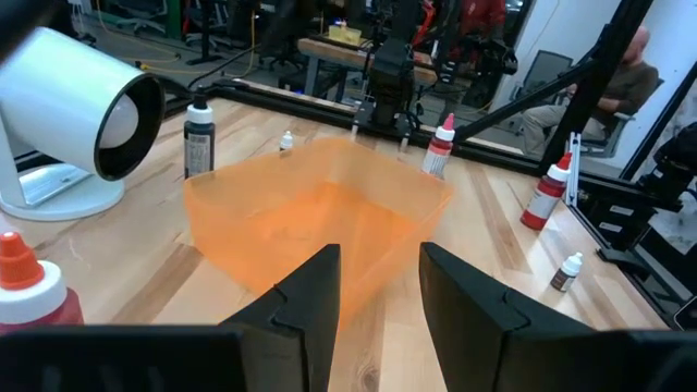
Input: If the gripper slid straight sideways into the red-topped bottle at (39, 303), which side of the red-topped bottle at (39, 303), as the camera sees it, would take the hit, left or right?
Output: right
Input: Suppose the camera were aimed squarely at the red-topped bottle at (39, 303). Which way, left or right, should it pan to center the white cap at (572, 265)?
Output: right
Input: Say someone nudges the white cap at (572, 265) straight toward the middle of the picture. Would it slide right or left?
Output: left
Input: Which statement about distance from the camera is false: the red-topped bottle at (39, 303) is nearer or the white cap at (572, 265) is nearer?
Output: the white cap is nearer
